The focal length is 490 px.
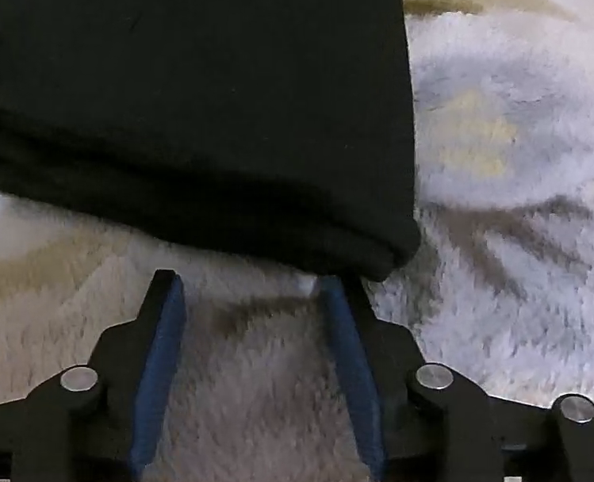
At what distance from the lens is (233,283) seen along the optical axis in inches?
5.00

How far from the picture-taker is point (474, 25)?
16.5 centimetres

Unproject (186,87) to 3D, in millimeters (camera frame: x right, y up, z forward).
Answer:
(-29, 41, 123)

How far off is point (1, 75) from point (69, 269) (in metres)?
0.07

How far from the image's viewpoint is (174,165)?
0.11 m

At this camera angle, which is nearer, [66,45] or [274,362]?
[274,362]

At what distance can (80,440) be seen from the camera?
0.220 ft

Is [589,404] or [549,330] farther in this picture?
[549,330]

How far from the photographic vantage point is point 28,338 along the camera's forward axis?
0.12 m

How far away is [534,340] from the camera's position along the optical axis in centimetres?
11.3

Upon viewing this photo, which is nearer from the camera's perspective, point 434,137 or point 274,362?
point 274,362

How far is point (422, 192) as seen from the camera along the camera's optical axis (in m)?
0.14

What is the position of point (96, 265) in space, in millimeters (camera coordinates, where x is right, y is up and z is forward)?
(-56, -8, 128)

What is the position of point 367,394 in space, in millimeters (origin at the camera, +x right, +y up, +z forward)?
(13, -27, 83)

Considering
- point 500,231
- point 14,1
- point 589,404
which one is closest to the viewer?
point 589,404

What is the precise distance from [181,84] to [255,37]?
0.03 m

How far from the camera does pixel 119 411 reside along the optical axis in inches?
2.93

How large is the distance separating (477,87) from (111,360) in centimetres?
14.2

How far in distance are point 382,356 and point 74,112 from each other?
9.6cm

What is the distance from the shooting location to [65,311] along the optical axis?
0.12 meters

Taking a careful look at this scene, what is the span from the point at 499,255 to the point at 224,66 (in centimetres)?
9.4

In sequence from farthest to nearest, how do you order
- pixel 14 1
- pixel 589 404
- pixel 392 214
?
pixel 14 1 > pixel 392 214 > pixel 589 404

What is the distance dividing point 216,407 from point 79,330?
0.04 m
